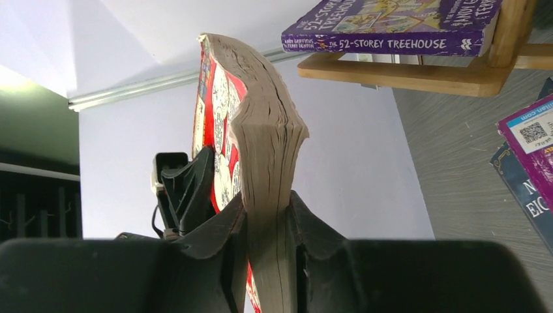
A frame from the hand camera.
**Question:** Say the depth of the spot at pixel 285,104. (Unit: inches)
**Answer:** Roughly 4.7 in.

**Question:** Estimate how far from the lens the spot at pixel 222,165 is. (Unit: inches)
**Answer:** 8.8 in.

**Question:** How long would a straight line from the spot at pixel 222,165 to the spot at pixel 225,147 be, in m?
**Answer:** Looks like 0.019 m.

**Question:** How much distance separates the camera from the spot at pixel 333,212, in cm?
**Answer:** Roughly 75.1 cm from the viewpoint.

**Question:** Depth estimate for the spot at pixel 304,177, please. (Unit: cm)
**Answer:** Around 77.5 cm.

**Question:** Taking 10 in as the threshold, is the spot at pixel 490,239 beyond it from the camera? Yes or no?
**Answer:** yes

